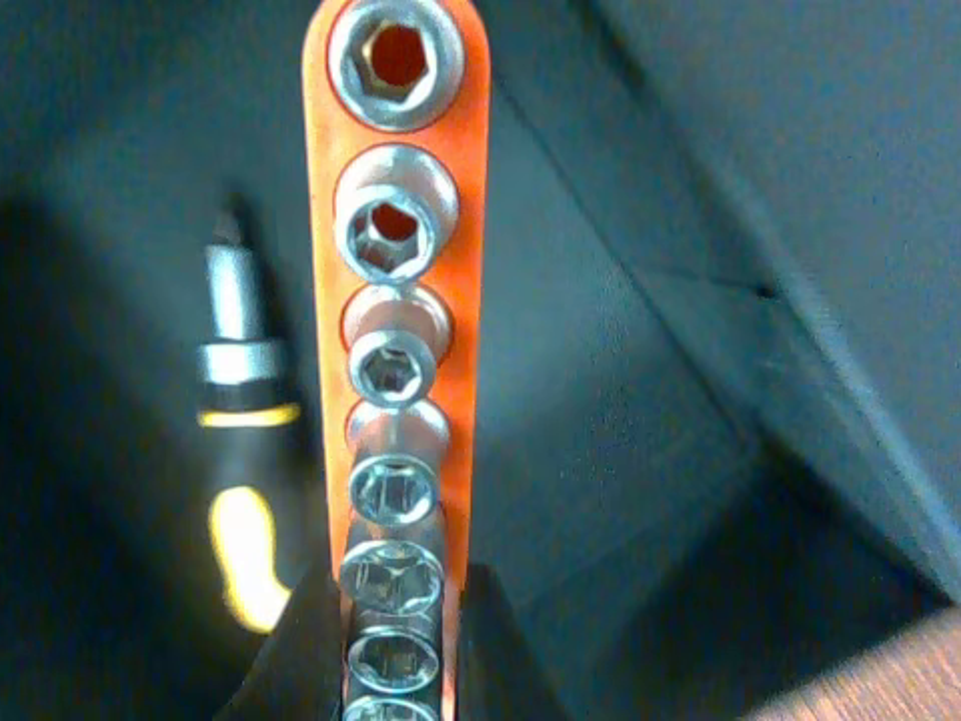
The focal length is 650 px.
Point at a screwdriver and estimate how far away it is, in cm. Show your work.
Pixel: (251, 411)
Edge pixels: (198, 420), (298, 413)
Size in pixels = sqrt((298 - 198)^2 + (420 - 413)^2) = 100 px
Real size ≈ 2.7 cm
Distance from the camera = focal length * real size / size in pixels = 650 * 2.7 / 100 = 17.6 cm
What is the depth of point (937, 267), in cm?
11.3
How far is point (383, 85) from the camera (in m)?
0.061
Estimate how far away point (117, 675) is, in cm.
17.3
